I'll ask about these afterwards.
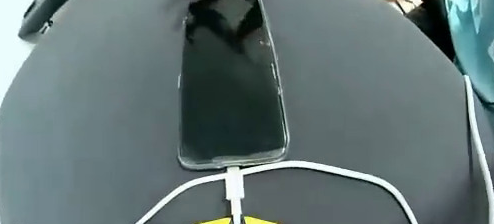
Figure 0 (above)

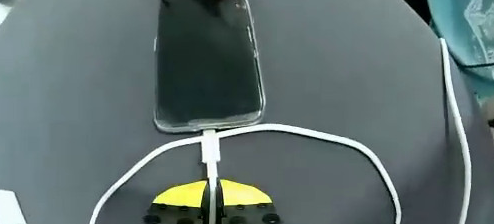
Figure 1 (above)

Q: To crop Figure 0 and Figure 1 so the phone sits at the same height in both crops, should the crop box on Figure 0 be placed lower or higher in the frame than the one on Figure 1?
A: Lower
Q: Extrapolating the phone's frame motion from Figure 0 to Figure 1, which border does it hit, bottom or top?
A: Top
